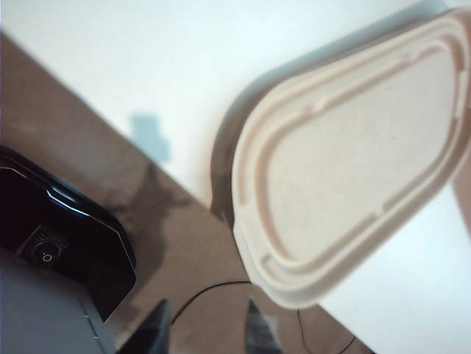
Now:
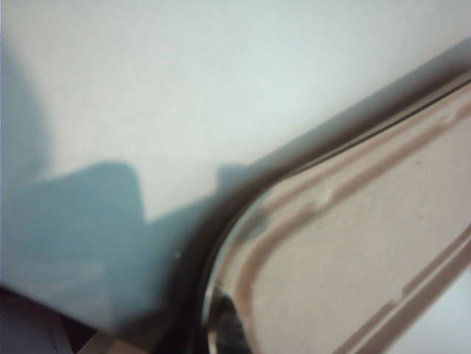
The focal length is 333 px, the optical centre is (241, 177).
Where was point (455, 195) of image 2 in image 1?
[429, 116]
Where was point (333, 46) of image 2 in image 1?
out of view
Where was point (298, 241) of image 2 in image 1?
[304, 133]
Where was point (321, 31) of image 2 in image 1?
out of view
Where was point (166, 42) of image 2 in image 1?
out of view
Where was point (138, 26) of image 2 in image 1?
out of view
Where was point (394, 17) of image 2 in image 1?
out of view
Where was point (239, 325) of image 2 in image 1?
on the gripper
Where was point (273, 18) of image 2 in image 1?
out of view
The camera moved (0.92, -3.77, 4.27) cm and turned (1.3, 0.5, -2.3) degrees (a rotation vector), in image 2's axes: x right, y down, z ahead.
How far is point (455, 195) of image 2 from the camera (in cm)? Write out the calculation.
Same point in image 1: (429, 116)
Lens distortion: small
With the camera's turn undone = (429, 116) rotated by (-1.3, -0.5, 2.3) degrees = (427, 132)
Shift in y = 132 - 195 = -63 px
Pixels from centre = 132 - 177 = -45 px
Depth = (focal length × move down - pixels from centre × move ahead) / shift = (333 × (-3.77) - (-45) × 4.27) / (-63) = (-1255.41 - (-192.15)) / (-63) = -1063.26 / (-63) = 16.9 cm
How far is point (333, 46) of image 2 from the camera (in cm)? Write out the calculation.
Same point in image 1: out of view, so can't triangulate
Estimated depth ≈ 10.4 cm
